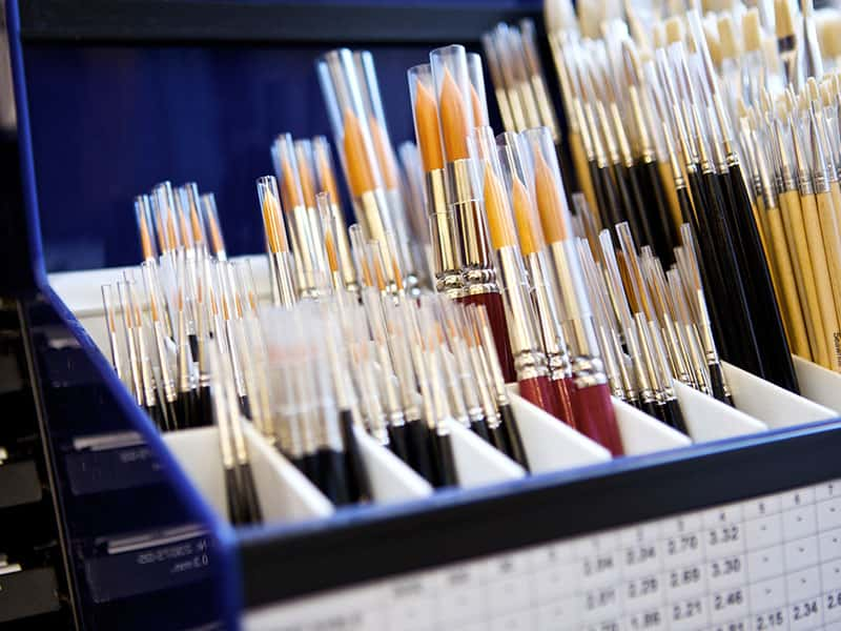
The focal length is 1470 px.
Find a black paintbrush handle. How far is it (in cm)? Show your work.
Pixel: (354, 461)
Edges: (343, 410), (363, 501)
Apparent span = sqrt((363 - 343)^2 + (501 - 410)^2) = 93 px
True span ≈ 2.3 cm
Distance from the camera = focal length * true span / apparent span = 1470 * 2.3 / 93 = 36.4 cm
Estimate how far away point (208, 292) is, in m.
0.434
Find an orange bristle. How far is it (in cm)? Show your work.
Pixel: (453, 119)
Edges: (448, 69), (457, 159)
Apparent span = sqrt((457 - 448)^2 + (159 - 69)^2) = 90 px
True span ≈ 2.6 cm
Distance from the camera = focal length * true span / apparent span = 1470 * 2.6 / 90 = 42.5 cm
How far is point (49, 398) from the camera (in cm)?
45.9
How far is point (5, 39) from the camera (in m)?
0.471
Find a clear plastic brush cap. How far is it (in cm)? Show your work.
Pixel: (349, 119)
Edges: (331, 51), (366, 191)
Apparent span = sqrt((366 - 331)^2 + (191 - 51)^2) = 144 px
True span ≈ 4.9 cm
Distance from the camera = focal length * true span / apparent span = 1470 * 4.9 / 144 = 50.0 cm
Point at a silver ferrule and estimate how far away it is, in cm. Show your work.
Pixel: (519, 317)
Edges: (505, 246), (532, 378)
Apparent span = sqrt((532 - 505)^2 + (378 - 246)^2) = 135 px
True span ≈ 3.7 cm
Distance from the camera = focal length * true span / apparent span = 1470 * 3.7 / 135 = 40.3 cm
